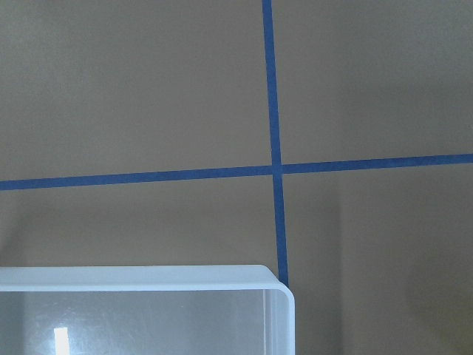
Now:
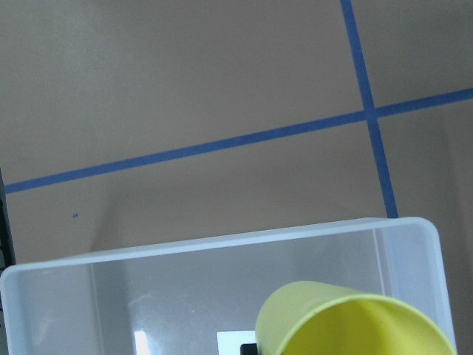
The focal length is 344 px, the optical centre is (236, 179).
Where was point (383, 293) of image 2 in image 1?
[265, 333]
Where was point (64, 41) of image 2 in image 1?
out of view
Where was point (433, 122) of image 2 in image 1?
[330, 185]
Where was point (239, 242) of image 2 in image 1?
[120, 288]
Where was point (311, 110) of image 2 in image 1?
[224, 158]
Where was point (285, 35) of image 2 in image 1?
[210, 84]
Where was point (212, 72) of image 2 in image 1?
[137, 106]
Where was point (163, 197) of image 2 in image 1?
[73, 220]
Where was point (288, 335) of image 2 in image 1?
out of view
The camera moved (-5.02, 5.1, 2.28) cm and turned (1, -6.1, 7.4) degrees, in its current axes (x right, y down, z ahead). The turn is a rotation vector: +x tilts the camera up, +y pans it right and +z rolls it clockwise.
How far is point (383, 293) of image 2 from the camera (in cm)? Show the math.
In image 1: (265, 333)
Lens distortion: small
Without the rotation = (265, 333) rotated by (-1, 6.1, -7.4) degrees = (323, 336)
Disparity in x = 323 - 383 = -60 px
Pixels from centre = 323 - 236 = 87 px
Depth = (focal length * move right - pixels from centre * move ahead) / disparity = (344 * (-5.02) - 87 * 2.28) / (-60) = (-1726.88 - 198.36) / (-60) = -1925.24 / (-60) = 32.1 cm
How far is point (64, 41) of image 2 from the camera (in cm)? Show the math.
In image 1: out of view, so can't triangulate
Depth ~ 37.4 cm
